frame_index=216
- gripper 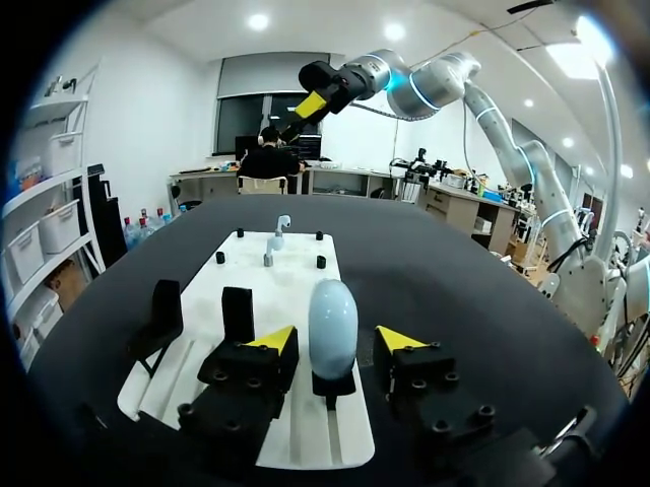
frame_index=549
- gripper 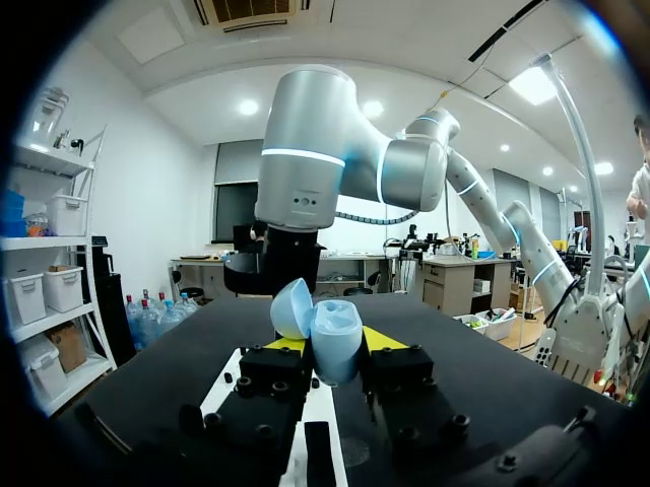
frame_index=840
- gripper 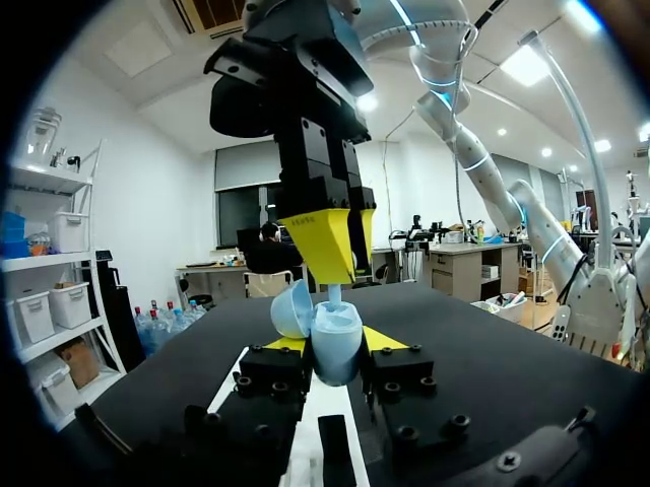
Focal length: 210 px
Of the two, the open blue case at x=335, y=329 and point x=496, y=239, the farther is point x=496, y=239.
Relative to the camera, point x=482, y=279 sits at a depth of 1723 millimeters.
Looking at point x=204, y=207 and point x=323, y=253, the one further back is point x=204, y=207.
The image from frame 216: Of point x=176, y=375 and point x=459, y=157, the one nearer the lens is point x=176, y=375.
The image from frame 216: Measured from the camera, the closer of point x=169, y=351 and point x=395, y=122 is point x=169, y=351.
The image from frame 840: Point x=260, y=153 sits 2908 millimeters from the camera.
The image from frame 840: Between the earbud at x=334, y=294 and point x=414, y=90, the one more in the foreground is the earbud at x=334, y=294.
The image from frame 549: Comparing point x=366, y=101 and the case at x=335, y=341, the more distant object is point x=366, y=101.
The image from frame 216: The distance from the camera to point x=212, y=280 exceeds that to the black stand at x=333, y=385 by 107 millimeters.
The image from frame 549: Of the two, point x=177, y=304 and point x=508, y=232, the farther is point x=177, y=304.
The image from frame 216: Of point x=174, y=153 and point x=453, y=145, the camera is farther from point x=453, y=145.
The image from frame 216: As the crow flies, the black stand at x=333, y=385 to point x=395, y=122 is 3112 millimeters.
